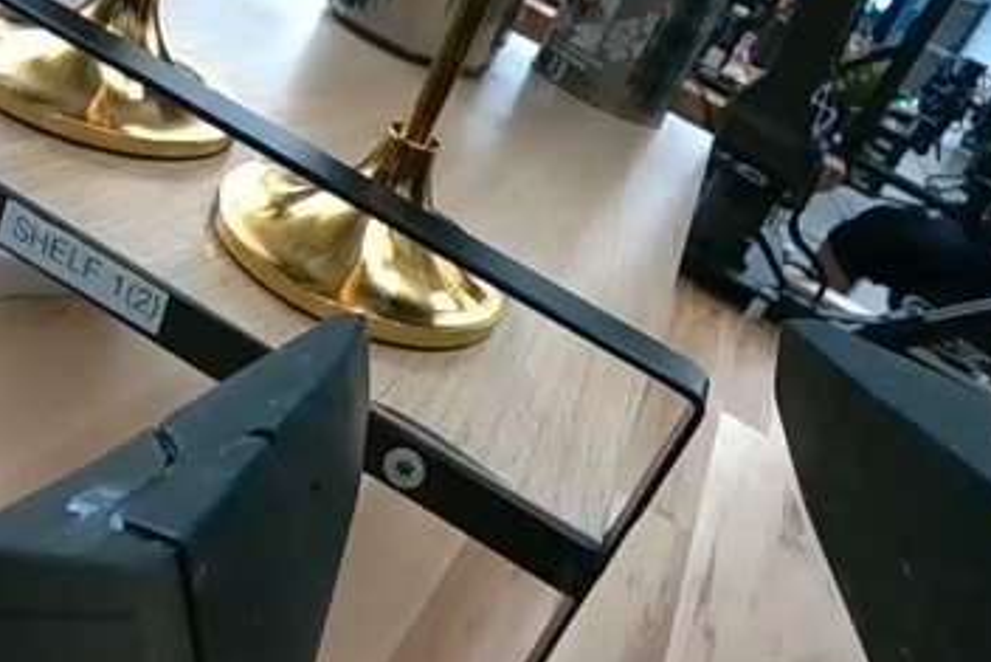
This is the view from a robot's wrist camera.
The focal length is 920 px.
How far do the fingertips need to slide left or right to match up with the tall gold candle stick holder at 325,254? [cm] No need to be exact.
4 centimeters left
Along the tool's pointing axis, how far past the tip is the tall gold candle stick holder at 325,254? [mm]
~73 millimeters
